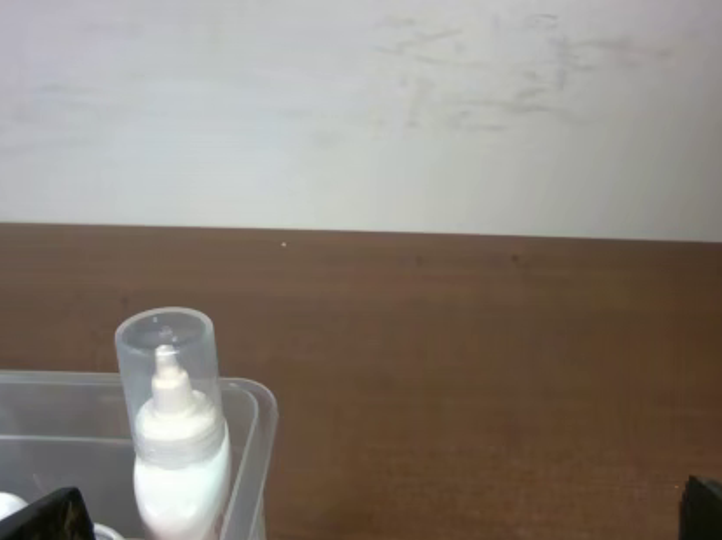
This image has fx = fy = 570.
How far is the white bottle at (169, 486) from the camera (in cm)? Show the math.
True span ≈ 3.0 cm
Edge pixels: (135, 486), (229, 486)
Span in the image = 229 − 135 = 94 px
Depth = focal length × true span ÷ span in the image = 570 × 3.0 ÷ 94 = 18.2 cm
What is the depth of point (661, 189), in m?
0.587
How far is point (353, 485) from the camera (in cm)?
31.5
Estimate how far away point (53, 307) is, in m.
0.485
